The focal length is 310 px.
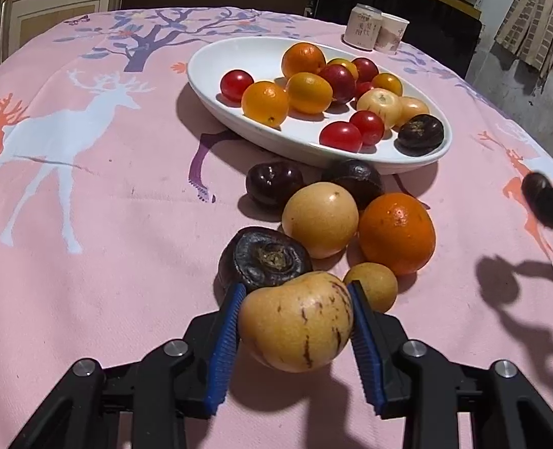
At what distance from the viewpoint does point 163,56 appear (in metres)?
0.330

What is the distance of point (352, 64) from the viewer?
29.8 centimetres

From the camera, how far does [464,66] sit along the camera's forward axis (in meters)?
1.434

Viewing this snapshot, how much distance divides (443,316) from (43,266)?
21.8cm

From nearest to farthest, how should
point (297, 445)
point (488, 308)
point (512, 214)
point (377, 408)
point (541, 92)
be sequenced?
point (377, 408), point (297, 445), point (488, 308), point (512, 214), point (541, 92)

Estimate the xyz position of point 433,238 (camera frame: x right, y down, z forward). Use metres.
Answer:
(0.084, 0.008, 0.153)

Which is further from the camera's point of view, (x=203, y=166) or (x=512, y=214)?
(x=512, y=214)

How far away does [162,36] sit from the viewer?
1.257 feet

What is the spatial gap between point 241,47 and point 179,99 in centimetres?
11.2

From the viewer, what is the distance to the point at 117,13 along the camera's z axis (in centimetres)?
48.7

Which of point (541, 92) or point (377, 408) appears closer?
point (377, 408)

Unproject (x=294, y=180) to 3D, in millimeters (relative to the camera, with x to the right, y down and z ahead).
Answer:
(10, -25, 173)

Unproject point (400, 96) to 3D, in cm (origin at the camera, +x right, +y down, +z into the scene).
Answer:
(13.5, -13.9, 30.1)

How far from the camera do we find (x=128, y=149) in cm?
20.0

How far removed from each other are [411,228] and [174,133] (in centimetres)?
17.7

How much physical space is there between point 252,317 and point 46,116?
0.824 feet

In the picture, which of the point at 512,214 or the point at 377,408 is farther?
the point at 512,214

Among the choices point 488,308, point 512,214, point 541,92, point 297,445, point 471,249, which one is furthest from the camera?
point 541,92

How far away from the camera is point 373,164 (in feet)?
0.623

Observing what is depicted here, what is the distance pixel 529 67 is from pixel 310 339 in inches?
72.56

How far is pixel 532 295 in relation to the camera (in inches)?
6.73

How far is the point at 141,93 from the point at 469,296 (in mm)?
316

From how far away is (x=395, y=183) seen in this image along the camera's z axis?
9.16 inches
